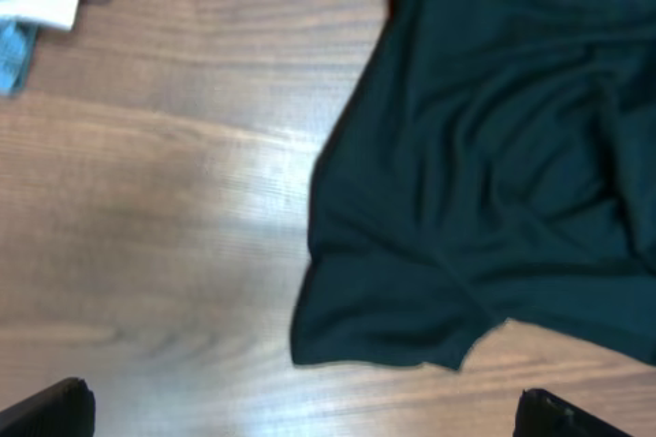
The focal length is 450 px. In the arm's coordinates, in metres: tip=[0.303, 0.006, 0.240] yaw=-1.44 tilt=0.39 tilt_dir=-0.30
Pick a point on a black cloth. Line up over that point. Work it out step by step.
Black cloth: pixel (529, 178)
Where the gripper would land: (250, 257)
Offset right in the image ≈ 0.231 m
Offset up in the image ≈ 0.066 m
Image right, in the arm's axes = (cos(yaw), sin(yaw)) = (cos(-1.44), sin(-1.44)) = (0.130, -0.991)
Image up, in the arm's axes = (-sin(yaw), cos(yaw)) = (0.991, 0.130)
Move = offset right × image right + offset up × image up = 0.231 × (0.130, -0.991) + 0.066 × (0.991, 0.130) = (0.095, -0.220) m
Goal = tip + move = (0.303, 0.006) + (0.095, -0.220) = (0.398, -0.214) m
Length of the move = √(0.095² + (-0.220)²) = 0.240 m
Lined up before moving (within 0.02 m)? 0.240 ≥ 0.02, so no
